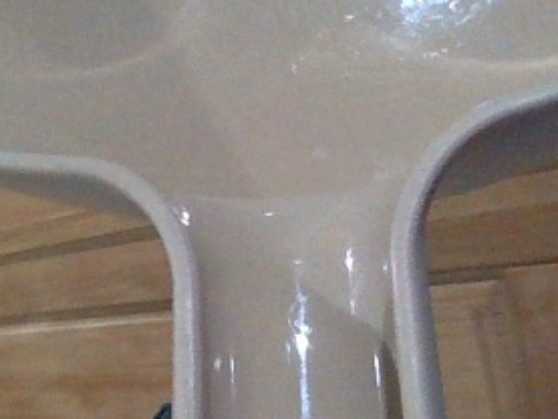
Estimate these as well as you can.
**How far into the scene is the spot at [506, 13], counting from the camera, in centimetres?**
around 16.9 cm

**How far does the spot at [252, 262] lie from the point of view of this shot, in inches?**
around 3.8 in

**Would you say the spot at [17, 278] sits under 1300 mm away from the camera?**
yes

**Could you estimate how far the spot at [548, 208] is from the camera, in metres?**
around 0.464 m

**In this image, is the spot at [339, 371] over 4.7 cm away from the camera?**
yes

